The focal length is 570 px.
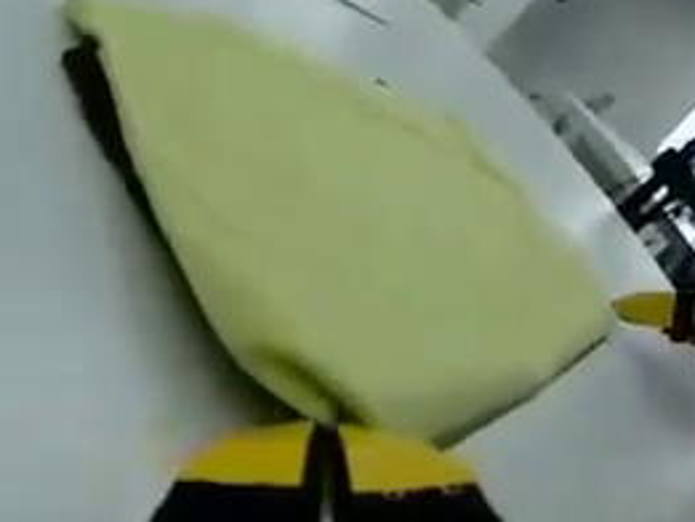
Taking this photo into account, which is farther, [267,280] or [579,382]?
[579,382]

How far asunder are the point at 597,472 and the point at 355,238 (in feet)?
0.579

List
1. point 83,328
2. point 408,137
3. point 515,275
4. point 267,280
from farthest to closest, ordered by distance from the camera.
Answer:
point 408,137, point 515,275, point 267,280, point 83,328

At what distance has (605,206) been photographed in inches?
31.28

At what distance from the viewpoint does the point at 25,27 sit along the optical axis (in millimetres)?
174

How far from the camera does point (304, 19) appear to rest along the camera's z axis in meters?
0.397

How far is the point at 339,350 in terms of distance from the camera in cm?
15.5

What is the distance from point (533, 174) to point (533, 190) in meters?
0.063

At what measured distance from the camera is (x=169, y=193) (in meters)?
0.154

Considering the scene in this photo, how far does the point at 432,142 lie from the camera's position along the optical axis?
0.353 metres

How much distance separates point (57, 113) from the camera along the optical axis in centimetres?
16.3

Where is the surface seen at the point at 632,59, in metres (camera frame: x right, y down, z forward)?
(2.696, -1.791, 4.532)

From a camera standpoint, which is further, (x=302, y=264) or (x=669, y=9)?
(x=669, y=9)

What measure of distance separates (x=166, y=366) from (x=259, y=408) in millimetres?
28

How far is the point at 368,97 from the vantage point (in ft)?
1.078

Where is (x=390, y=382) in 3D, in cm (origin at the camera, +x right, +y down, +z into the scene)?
(1.3, 3.5, 16.2)

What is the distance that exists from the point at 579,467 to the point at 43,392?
233mm

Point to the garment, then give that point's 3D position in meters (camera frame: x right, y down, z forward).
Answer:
[336,233], at (-0.004, -0.010, 0.200)
